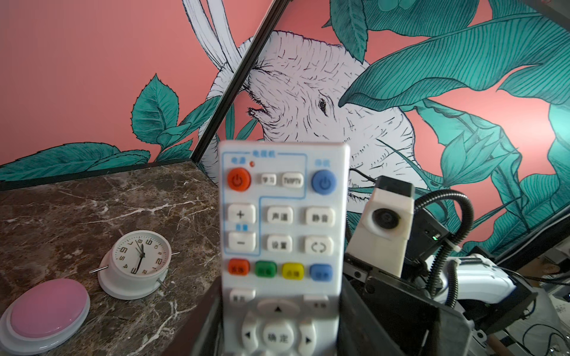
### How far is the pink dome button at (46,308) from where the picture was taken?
Somewhere near 27.4 centimetres.

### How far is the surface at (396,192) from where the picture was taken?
Somewhere near 16.1 centimetres.

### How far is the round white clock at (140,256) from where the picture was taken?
Somewhere near 38.4 centimetres.

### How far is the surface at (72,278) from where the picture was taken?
Somewhere near 33.7 centimetres.

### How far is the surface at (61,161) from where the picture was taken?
Somewhere near 46.0 centimetres.

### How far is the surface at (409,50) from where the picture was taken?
Somewhere near 58.4 centimetres.

